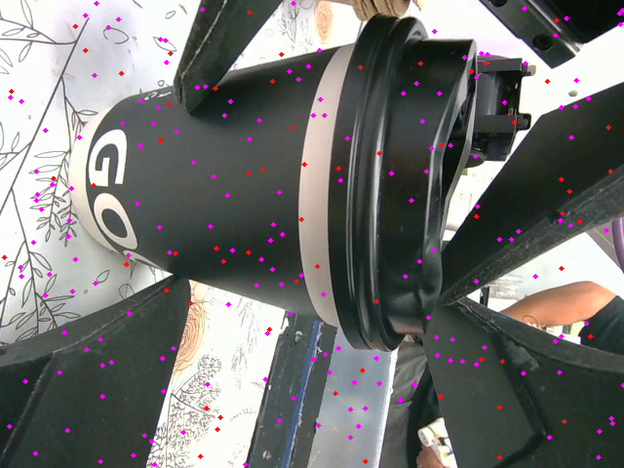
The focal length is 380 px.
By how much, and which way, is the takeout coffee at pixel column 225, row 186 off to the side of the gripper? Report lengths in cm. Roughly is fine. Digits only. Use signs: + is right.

-2

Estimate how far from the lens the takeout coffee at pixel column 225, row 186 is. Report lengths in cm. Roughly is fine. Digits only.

9

